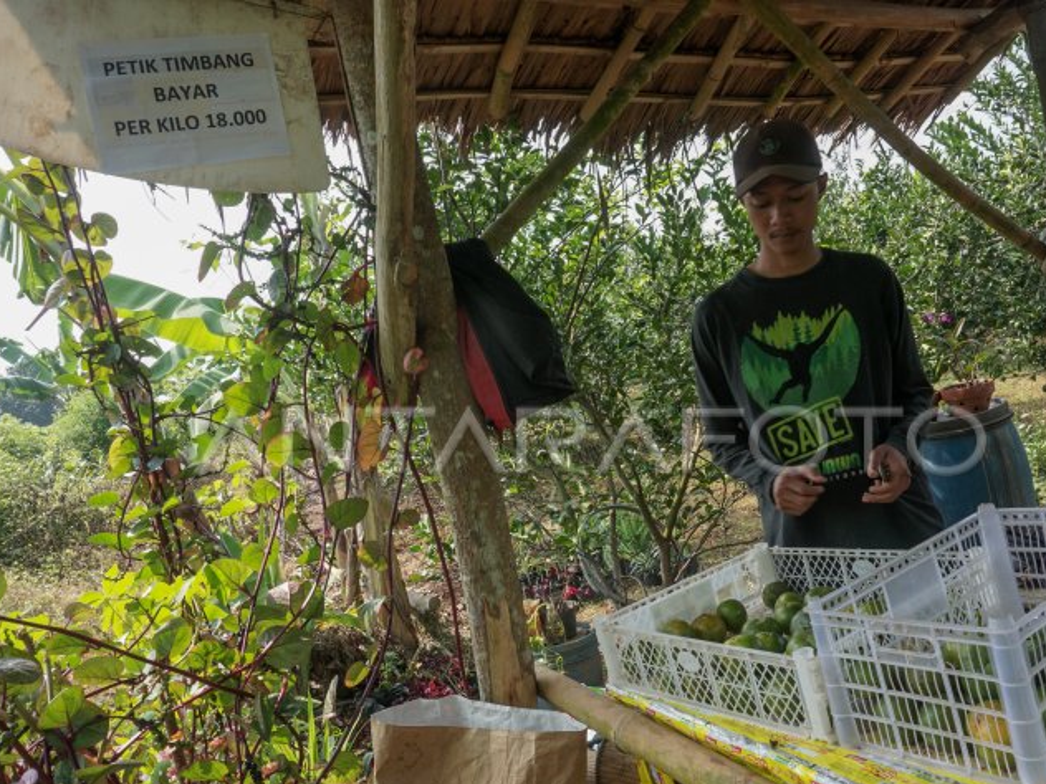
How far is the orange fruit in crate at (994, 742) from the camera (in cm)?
106.2
